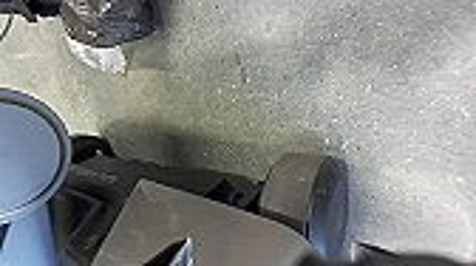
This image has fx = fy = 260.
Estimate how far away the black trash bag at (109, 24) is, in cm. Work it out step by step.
Physical size ~ 12.4 cm
Opposite edges: (66, 24), (151, 24)
Size in pixels = 151 - 66 = 85 px
Depth = focal length * physical size / size in pixels = 260 * 12.4 / 85 = 37.9 cm
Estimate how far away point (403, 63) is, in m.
0.260
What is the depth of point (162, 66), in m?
0.455
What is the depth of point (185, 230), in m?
0.230
